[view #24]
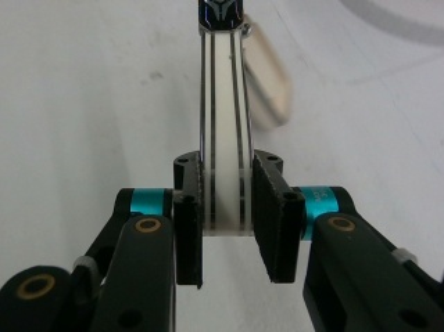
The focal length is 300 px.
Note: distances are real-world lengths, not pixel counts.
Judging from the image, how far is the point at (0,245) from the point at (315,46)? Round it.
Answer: Approx. 0.24 m.
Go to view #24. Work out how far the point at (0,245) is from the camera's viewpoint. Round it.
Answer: Approx. 0.17 m.
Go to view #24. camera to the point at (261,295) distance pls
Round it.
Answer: Approx. 0.17 m.
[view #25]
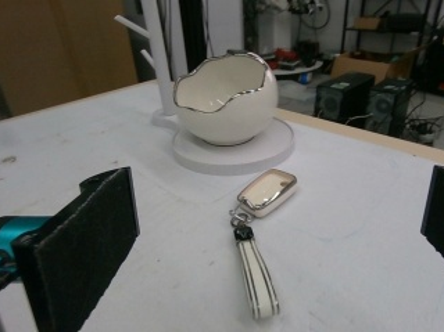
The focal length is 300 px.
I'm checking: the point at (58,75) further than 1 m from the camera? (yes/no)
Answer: Yes.
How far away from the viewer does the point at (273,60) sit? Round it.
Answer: Approx. 2.90 m.
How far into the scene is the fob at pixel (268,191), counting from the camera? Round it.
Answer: Approx. 0.30 m.
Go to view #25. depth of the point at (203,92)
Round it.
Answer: Approx. 0.42 m.
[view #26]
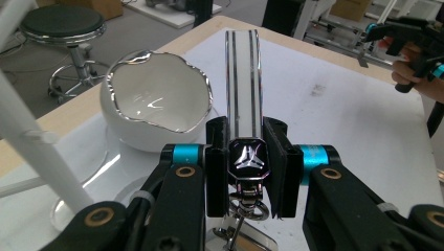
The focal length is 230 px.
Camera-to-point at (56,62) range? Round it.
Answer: Approx. 1.52 m.
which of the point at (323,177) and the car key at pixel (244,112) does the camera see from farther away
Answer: The car key at pixel (244,112).
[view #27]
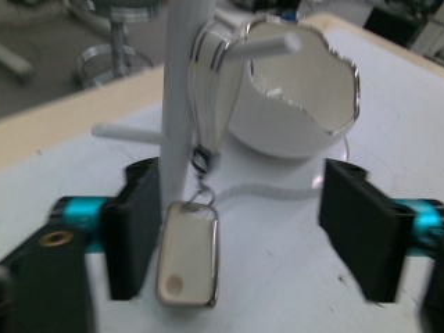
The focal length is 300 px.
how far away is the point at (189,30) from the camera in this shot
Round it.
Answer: Approx. 0.13 m.
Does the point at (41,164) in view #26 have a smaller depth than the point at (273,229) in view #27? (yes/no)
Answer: Yes.
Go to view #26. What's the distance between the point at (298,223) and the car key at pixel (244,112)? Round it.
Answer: Approx. 0.23 m.
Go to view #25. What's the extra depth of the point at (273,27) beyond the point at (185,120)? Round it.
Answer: Approx. 2.31 m.
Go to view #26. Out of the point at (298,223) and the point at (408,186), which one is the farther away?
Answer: The point at (408,186).
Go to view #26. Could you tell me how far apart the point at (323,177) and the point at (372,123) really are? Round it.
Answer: Approx. 0.45 m.
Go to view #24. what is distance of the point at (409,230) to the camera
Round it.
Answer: Approx. 0.18 m.
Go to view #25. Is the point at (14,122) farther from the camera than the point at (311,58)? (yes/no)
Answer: No.
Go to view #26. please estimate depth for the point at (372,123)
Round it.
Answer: Approx. 0.43 m.
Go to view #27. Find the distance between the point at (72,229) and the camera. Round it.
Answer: Approx. 0.07 m.
